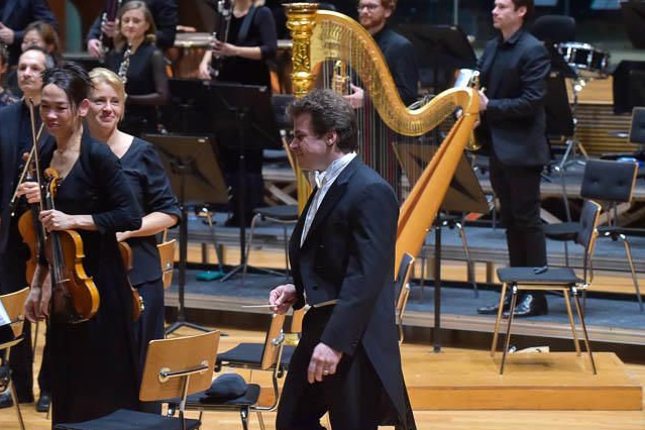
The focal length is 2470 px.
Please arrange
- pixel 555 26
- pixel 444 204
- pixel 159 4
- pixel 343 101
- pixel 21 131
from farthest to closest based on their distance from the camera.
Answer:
pixel 555 26 > pixel 159 4 > pixel 444 204 > pixel 21 131 > pixel 343 101

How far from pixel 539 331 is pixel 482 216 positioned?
4878 millimetres

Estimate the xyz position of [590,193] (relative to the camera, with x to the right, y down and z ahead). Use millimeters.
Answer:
(1535, -124, 14093)

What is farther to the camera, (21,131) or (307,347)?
(21,131)

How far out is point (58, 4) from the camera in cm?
2331

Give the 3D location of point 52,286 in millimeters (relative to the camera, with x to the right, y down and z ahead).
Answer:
(-833, 220, 7622)

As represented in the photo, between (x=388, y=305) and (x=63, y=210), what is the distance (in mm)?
1243

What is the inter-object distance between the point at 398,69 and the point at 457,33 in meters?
2.67

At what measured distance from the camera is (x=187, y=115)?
47.9 feet

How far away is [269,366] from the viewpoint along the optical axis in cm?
881

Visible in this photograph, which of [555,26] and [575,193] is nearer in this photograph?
[575,193]

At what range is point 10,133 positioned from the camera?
9.97 meters

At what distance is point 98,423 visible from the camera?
24.3 ft

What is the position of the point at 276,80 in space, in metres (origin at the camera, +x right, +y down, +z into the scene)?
(-0.35, -1.01, 18.47)

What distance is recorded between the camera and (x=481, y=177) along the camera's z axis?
56.2 ft

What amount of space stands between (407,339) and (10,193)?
3.62 meters

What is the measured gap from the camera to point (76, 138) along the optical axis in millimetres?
7726

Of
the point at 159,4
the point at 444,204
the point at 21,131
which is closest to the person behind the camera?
the point at 21,131

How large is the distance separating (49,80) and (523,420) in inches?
153

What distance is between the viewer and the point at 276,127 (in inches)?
550

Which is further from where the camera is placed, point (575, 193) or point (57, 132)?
point (575, 193)

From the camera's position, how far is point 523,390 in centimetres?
1114

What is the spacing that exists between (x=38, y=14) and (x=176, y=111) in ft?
5.46
